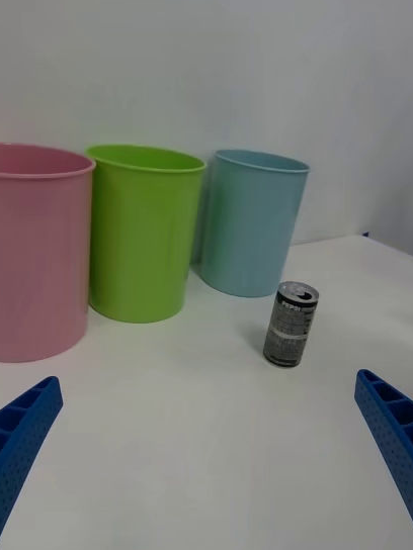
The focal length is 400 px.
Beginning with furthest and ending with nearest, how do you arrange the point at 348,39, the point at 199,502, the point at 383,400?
the point at 348,39 → the point at 199,502 → the point at 383,400

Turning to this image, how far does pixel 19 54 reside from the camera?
0.448 meters

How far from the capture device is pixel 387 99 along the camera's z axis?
2.837 ft

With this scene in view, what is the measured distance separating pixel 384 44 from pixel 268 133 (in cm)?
31.8

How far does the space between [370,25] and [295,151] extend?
0.267 metres

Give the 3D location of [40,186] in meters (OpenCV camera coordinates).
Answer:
(-0.152, -0.082, 0.367)

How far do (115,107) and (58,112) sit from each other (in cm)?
7.7

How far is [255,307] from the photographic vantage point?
640mm

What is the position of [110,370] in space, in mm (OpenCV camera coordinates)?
(-108, 108, 450)

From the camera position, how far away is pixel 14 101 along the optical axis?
469 mm

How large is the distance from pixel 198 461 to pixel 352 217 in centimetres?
80.4

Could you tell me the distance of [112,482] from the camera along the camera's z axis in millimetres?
332

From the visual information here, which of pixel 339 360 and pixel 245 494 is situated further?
pixel 339 360

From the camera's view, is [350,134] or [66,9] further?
[350,134]

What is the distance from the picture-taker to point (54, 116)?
500 mm

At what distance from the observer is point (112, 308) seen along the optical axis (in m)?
0.533

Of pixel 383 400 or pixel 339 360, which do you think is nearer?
pixel 383 400

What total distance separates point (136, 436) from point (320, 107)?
679mm

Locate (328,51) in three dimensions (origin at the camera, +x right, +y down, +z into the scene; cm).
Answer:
(22.0, -40.4, 70.7)

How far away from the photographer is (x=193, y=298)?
0.633m

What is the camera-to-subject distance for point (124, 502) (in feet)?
1.041

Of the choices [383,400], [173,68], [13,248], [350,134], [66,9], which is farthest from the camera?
[350,134]

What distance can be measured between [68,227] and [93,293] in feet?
0.511
